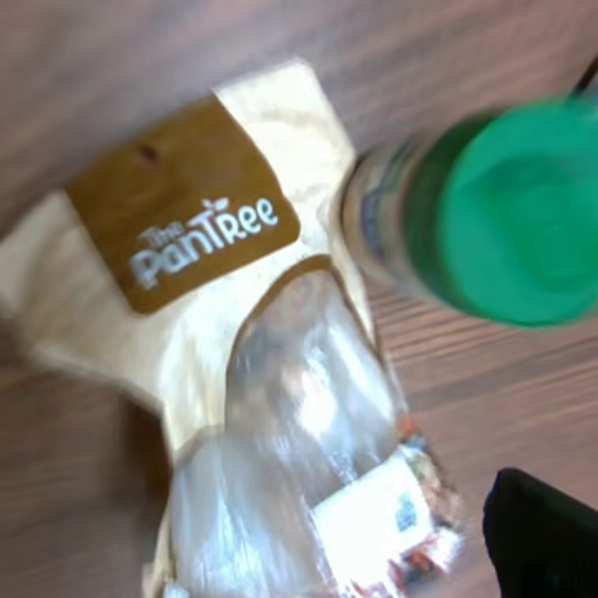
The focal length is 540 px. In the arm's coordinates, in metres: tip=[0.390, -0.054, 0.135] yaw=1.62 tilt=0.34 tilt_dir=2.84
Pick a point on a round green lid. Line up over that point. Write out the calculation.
Round green lid: pixel (520, 200)
Spot straight below the gripper: (192, 366)
Offset right in the image ≈ 0.090 m
Offset up in the image ≈ 0.055 m
Image right, in the arm's axes = (cos(yaw), sin(yaw)) = (cos(1.62), sin(1.62)) = (-0.049, 0.999)
Image up, in the arm's axes = (-sin(yaw), cos(yaw)) = (-0.999, -0.049)
Move = offset right × image right + offset up × image up = 0.090 × (-0.049, 0.999) + 0.055 × (-0.999, -0.049) = (-0.059, 0.087) m
Goal = tip + move = (0.390, -0.054) + (-0.059, 0.087) = (0.331, 0.033) m
Distance to move = √((-0.059)² + 0.087²) = 0.105 m
Lined up to begin with (within 0.02 m)? 0.105 ≥ 0.02, so no
